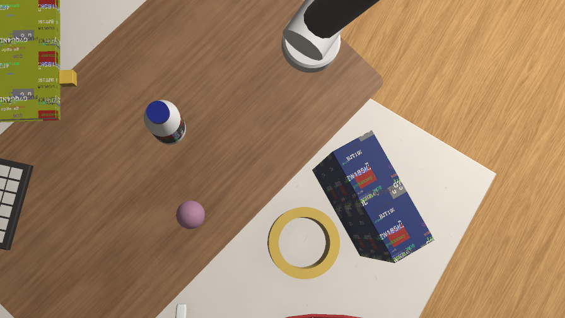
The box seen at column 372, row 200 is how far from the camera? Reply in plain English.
It's about 71.4 centimeters away.
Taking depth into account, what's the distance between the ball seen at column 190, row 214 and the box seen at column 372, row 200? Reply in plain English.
The distance is about 28.9 centimeters.
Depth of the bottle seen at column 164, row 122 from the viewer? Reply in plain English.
Depth: 80.0 centimeters.
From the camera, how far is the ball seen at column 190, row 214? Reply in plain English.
Depth: 86.6 centimeters.
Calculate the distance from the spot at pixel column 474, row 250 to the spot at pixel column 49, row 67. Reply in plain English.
They're about 144.5 centimeters apart.
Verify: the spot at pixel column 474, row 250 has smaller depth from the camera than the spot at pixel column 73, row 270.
No
